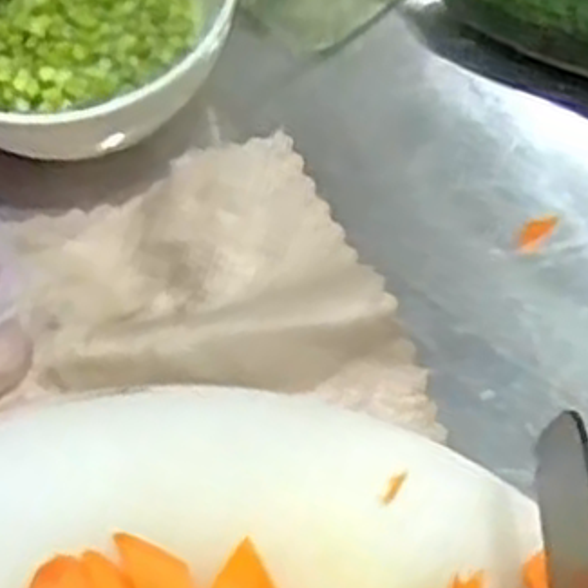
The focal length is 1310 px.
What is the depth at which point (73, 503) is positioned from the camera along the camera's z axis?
453mm

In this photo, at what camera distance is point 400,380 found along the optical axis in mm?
493

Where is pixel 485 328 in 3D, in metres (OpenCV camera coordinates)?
(0.075, 0.014, 0.513)

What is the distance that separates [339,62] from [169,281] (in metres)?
0.132

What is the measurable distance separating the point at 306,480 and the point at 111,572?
0.240 ft

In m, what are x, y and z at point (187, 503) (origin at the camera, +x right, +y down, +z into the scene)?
(-0.037, 0.073, 0.452)

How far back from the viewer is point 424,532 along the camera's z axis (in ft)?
1.425

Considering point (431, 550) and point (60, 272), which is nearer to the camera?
point (431, 550)

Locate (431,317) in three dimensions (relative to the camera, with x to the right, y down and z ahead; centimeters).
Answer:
(5.4, 0.9, 51.5)

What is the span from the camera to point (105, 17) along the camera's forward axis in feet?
1.805

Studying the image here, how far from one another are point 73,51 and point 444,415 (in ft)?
0.688

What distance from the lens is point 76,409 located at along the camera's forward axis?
0.460 metres

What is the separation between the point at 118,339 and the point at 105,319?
1.5 cm

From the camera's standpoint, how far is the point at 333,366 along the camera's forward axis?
19.44 inches

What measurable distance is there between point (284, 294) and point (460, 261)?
0.076m

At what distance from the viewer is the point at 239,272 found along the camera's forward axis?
0.515 m

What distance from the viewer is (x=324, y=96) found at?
560mm

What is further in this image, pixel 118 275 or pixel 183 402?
pixel 118 275

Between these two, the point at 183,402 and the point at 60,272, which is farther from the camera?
the point at 60,272

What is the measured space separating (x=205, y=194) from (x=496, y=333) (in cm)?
12.7

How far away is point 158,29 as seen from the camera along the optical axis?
21.62 inches
